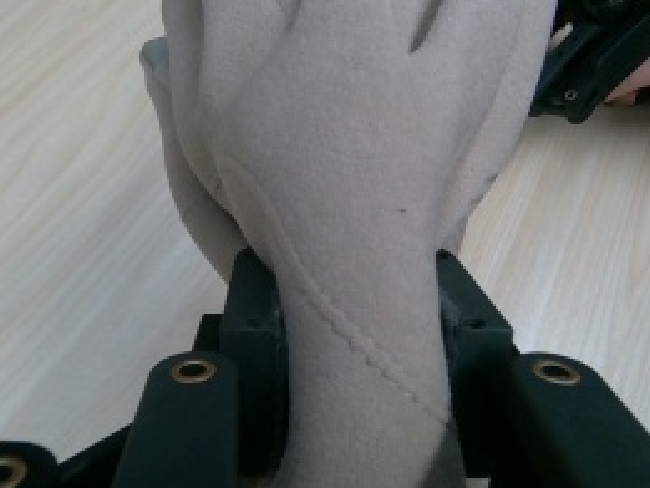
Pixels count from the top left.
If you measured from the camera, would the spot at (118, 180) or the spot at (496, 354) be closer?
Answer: the spot at (496, 354)
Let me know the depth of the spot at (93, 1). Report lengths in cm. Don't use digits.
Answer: thirty-three centimetres
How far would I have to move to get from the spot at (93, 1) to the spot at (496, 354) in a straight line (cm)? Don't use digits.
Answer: thirty-five centimetres
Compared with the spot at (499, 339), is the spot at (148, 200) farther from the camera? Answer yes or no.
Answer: yes
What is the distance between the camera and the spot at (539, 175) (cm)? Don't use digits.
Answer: thirty-three centimetres
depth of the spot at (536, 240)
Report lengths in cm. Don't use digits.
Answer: thirty-one centimetres
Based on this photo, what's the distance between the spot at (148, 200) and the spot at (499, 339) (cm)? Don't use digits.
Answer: twenty-three centimetres
